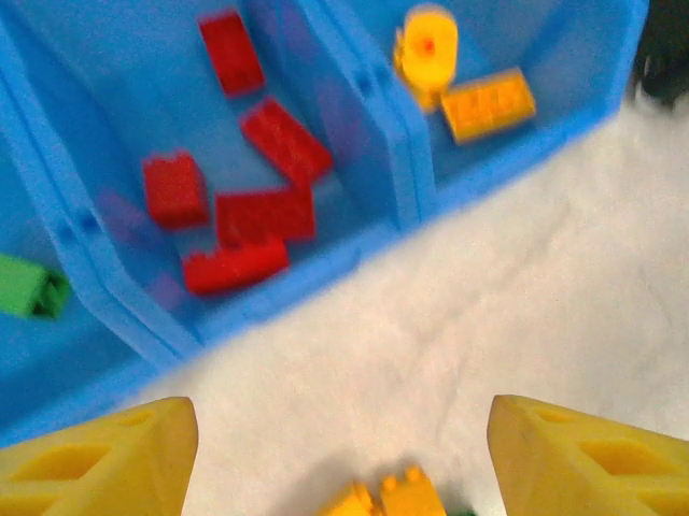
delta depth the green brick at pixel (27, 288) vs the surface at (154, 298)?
2.3 inches
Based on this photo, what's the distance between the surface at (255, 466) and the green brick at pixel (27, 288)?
7.0 inches
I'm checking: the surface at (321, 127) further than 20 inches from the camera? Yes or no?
no
